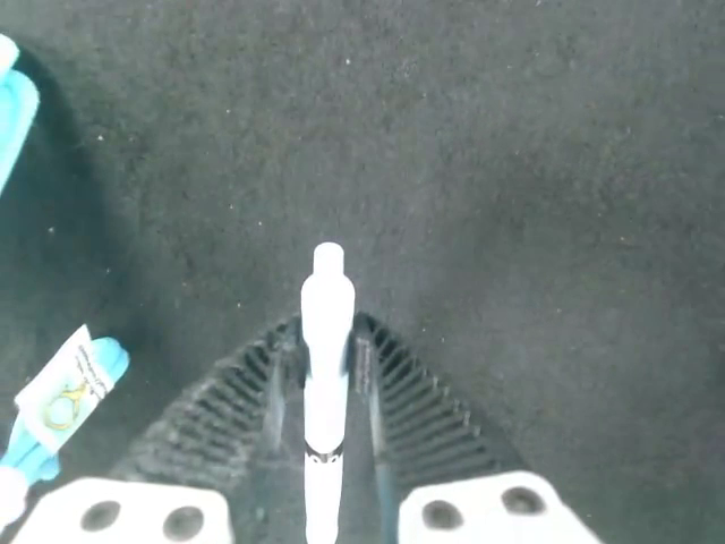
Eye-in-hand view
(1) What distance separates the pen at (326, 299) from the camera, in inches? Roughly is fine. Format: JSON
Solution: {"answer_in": 5}
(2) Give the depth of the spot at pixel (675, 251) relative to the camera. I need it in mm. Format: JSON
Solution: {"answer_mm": 195}
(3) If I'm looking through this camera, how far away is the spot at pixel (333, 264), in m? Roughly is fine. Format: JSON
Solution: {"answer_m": 0.12}
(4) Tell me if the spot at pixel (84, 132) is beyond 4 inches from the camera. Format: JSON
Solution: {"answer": true}
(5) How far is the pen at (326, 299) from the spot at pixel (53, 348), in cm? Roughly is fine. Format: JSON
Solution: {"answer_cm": 14}
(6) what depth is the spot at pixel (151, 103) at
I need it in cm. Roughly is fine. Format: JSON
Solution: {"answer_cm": 19}
